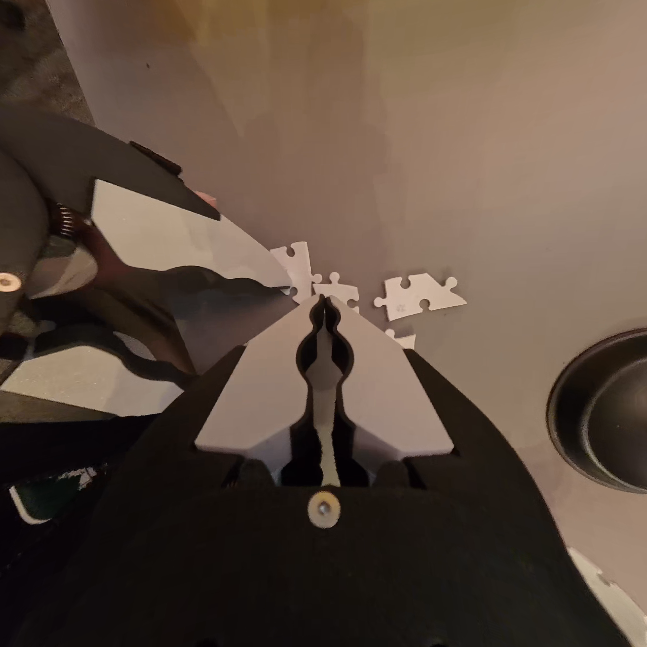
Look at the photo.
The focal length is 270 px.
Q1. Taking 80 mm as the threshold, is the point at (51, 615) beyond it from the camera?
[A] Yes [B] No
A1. [B] No

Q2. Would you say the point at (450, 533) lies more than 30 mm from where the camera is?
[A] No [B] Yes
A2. [B] Yes

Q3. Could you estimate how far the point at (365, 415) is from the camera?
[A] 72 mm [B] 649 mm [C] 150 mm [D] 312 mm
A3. [A] 72 mm

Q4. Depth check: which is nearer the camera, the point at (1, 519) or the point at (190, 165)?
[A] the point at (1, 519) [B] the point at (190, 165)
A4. [A] the point at (1, 519)

